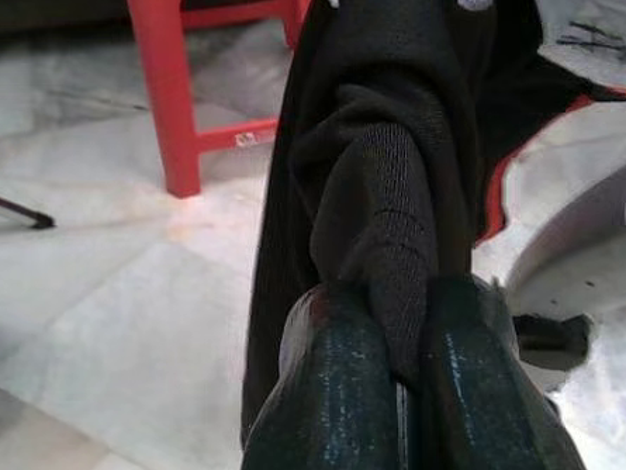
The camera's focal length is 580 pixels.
Query: Give me the difference in range between the spot at [24, 382] and the spot at [370, 386], the first being farther.
Result: ~72.4 cm
Query: How much distance lies between the spot at [331, 90] and the spot at [370, 386], point to point?
Result: ~9.5 cm
Query: Given the spot at [393, 71] and the spot at [421, 224], return the one closer to the camera.
Result: The spot at [421, 224]
Query: how far is the spot at [348, 155] from the spot at [24, 382] in real life
Result: ~81.6 cm
Query: What depth would a depth sensor at the camera report for the spot at [97, 147]?
Result: ~101.2 cm
Query: How far is it from the spot at [421, 224] over to the spot at [393, 71]?
Result: ~5.5 cm
